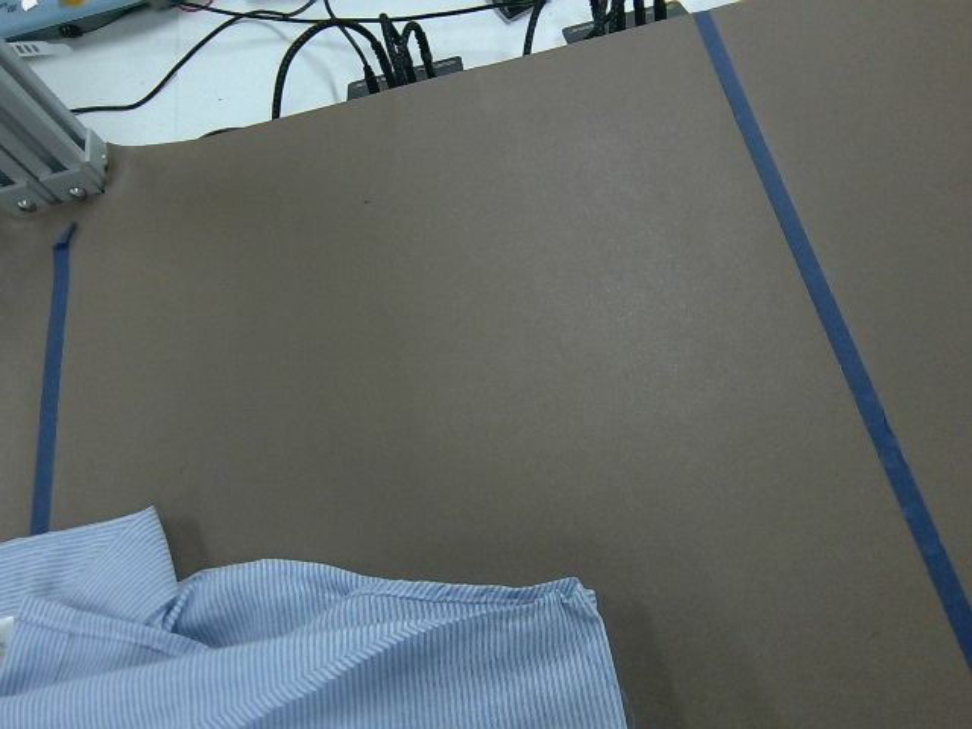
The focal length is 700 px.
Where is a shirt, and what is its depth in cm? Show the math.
Pixel: (268, 641)
Endpoints: (14, 618), (599, 618)
Size in pixels = 599 - 14 = 585 px
Real size ≈ 26.9 cm
Distance = focal length · real size / size in pixels = 700 · 26.9 / 585 = 32.2 cm
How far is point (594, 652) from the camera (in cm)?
28.1
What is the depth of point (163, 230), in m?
0.411
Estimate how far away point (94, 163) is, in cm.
41.0
